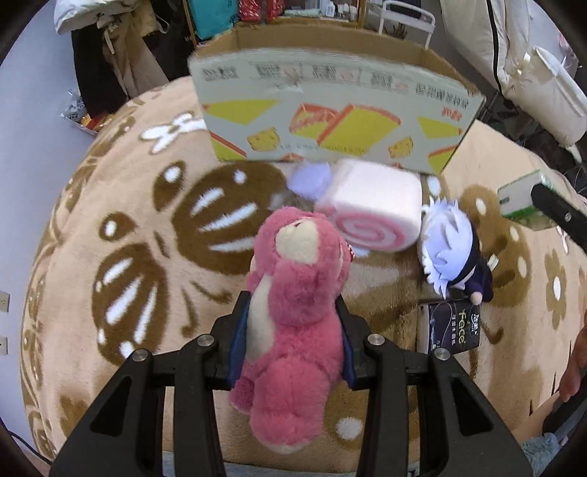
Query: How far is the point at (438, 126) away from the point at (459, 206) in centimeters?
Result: My estimate is 9.9 cm.
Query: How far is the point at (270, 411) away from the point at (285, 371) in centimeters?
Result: My estimate is 1.7 cm.
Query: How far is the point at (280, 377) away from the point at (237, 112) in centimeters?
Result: My estimate is 17.6 cm.
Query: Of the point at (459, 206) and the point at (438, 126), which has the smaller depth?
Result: The point at (438, 126) is the nearer one.
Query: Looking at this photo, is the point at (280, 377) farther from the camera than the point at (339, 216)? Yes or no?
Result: no
